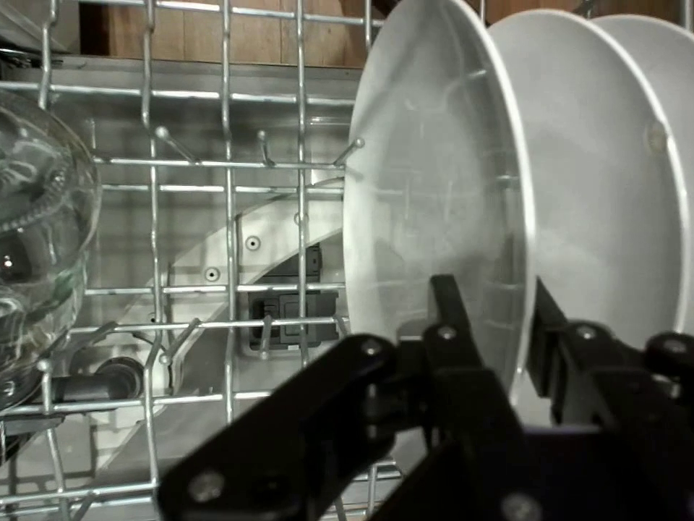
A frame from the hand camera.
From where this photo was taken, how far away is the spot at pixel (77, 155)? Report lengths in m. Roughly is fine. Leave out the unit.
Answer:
0.19
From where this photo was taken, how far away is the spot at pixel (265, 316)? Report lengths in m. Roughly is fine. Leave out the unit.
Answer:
0.32
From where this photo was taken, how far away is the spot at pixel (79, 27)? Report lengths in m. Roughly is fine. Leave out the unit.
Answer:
0.81
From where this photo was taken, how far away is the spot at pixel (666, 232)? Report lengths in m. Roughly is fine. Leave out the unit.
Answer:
0.15
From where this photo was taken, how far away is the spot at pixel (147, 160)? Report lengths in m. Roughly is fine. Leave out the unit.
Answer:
0.30
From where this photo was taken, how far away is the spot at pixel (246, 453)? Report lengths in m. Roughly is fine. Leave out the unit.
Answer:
0.09
